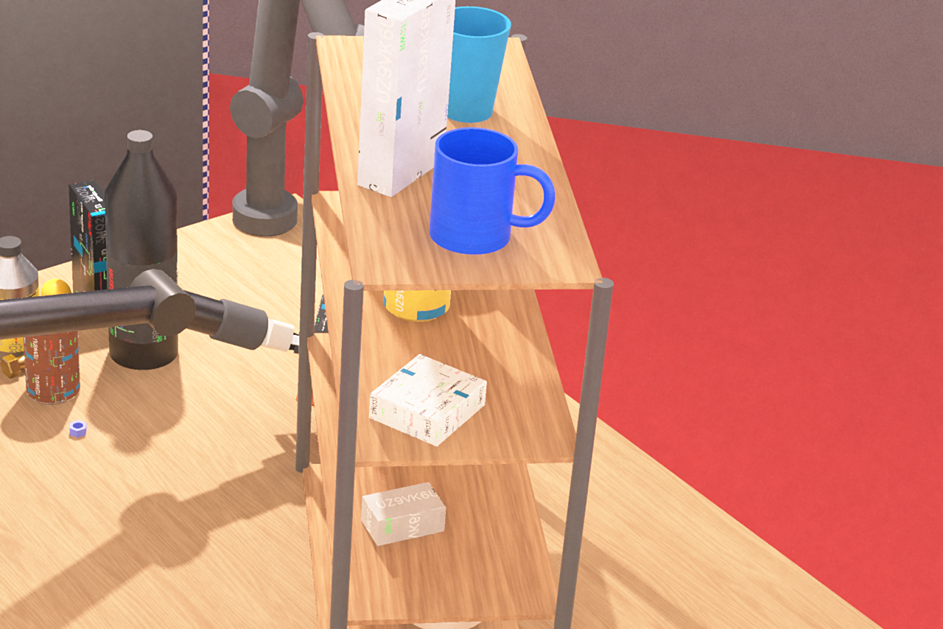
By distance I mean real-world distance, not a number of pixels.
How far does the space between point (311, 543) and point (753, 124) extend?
297.5 cm

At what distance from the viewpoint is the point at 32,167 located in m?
3.06

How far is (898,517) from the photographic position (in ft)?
12.62

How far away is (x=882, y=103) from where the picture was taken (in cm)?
500.7

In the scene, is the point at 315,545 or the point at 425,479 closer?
the point at 425,479

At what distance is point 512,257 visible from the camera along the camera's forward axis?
1.81 metres

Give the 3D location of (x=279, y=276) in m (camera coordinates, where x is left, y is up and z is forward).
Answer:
(0.263, 0.052, 2.834)

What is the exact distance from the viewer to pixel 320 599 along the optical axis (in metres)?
2.26

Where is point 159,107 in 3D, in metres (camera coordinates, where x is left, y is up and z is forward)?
(0.476, 0.317, 3.153)

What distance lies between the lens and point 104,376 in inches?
102.46

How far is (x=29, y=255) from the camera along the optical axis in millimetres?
3129

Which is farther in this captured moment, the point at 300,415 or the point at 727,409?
the point at 727,409

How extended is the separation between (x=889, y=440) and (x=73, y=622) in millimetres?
2232

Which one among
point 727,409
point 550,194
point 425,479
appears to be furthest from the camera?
point 727,409

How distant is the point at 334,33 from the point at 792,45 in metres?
2.48

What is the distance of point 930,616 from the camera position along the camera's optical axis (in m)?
3.61

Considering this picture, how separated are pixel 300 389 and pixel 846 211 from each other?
8.829ft
